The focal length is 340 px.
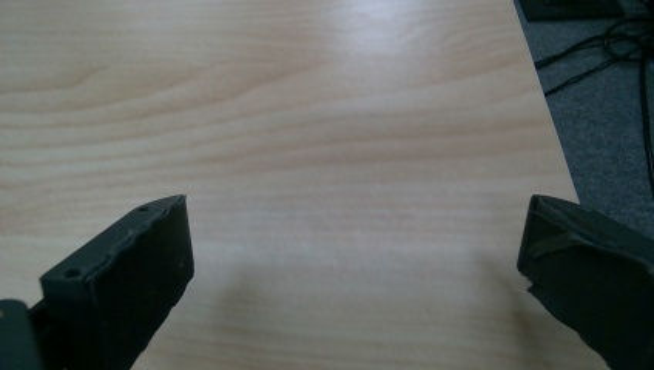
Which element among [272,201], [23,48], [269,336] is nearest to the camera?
[269,336]

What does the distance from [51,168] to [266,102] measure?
0.297ft

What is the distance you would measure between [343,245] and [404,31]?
0.355ft

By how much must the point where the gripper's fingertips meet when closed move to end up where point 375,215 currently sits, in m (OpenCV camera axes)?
(0.008, 0.004, 0.003)

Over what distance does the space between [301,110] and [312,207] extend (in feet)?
0.147

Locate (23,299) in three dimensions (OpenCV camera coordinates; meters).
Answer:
(-0.096, 0.037, 0.106)

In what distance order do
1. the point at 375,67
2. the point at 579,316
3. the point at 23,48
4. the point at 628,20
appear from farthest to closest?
1. the point at 628,20
2. the point at 23,48
3. the point at 375,67
4. the point at 579,316

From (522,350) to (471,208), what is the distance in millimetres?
44

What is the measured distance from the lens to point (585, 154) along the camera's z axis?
876 millimetres

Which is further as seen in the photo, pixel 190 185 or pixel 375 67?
pixel 375 67

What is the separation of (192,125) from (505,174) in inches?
4.87

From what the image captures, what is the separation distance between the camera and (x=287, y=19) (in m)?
0.168

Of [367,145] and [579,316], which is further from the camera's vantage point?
[367,145]

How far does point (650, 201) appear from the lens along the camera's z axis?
2.643 ft

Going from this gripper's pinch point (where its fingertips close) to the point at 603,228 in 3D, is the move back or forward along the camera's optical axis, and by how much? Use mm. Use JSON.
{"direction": "back", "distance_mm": 46}

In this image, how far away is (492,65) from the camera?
144 millimetres

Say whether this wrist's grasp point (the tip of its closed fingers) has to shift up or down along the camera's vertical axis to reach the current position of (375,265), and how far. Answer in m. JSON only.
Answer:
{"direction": "down", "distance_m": 0.020}

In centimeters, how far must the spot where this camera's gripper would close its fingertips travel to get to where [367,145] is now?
2.8

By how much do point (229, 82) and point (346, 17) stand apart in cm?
6.7

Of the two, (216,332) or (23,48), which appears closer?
(216,332)

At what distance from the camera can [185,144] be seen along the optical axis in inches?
5.35

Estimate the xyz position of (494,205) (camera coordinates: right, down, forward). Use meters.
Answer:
(0.057, 0.007, 0.114)

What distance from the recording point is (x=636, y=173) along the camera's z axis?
2.758 ft

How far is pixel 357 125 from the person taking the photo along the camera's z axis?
134mm

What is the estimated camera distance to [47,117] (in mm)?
148

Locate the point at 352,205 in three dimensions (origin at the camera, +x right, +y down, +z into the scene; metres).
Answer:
(0.009, 0.007, 0.118)

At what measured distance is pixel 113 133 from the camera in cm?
14.1
